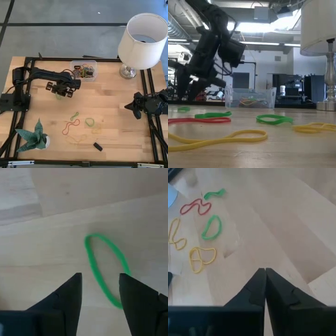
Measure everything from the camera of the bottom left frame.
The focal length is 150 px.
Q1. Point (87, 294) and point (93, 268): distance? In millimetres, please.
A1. 31 mm or so.

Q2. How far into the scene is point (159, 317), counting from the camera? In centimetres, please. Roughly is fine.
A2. Its depth is about 6 cm.

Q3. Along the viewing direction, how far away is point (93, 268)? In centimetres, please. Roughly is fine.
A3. Somewhere near 14 cm.

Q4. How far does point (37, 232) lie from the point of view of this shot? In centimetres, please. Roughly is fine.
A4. Looks like 14 cm.

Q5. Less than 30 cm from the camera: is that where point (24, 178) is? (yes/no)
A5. yes

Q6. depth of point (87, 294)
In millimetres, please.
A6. Looks like 151 mm.

